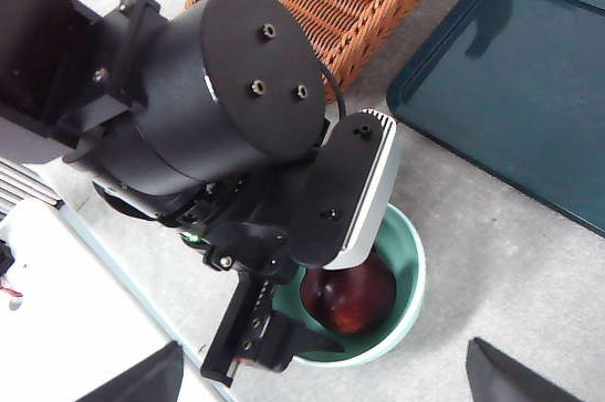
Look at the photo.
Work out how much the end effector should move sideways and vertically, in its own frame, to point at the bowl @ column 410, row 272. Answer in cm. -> Shift 5.4 centimeters right and 6.3 centimeters down.
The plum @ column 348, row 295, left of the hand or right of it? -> Right, judging by the image.
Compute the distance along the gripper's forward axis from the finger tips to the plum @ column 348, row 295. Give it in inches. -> I'd say 6.6 inches.
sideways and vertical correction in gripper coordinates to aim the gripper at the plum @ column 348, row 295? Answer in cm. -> The gripper should go 1.4 centimeters right and 7.3 centimeters down.
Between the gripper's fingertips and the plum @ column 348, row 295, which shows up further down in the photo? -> In the photo, the gripper's fingertips appear further down.
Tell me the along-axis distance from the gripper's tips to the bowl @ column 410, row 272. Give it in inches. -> 7.1 inches ahead.
